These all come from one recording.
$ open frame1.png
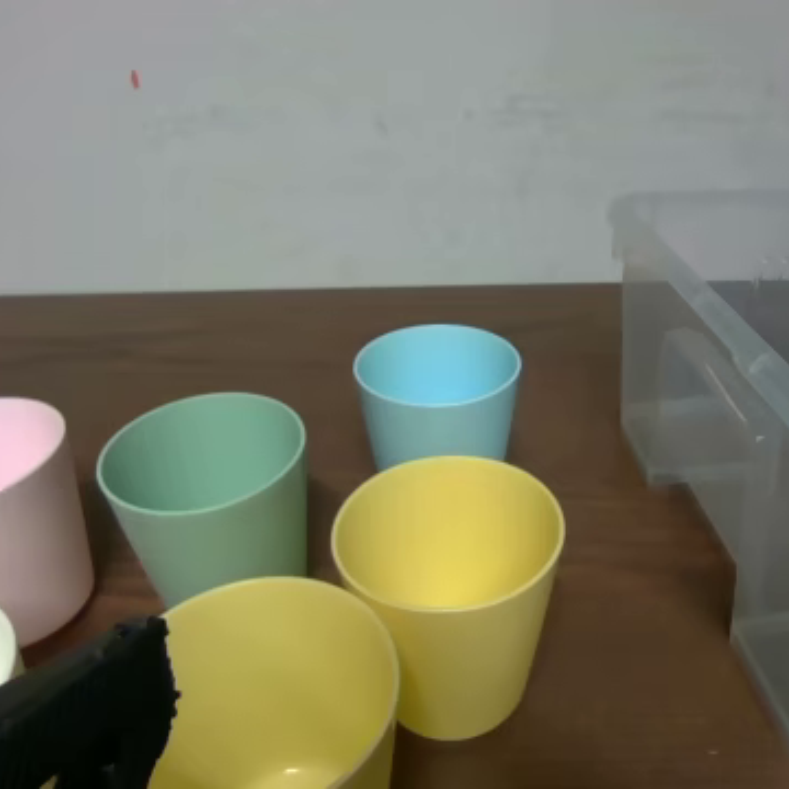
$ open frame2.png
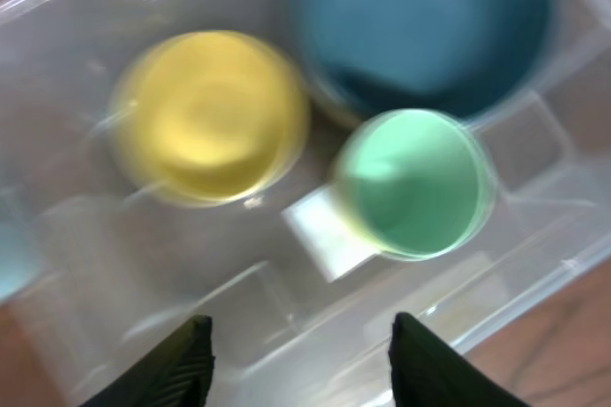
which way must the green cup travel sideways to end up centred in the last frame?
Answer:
Left
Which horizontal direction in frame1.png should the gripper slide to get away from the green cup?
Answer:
Right
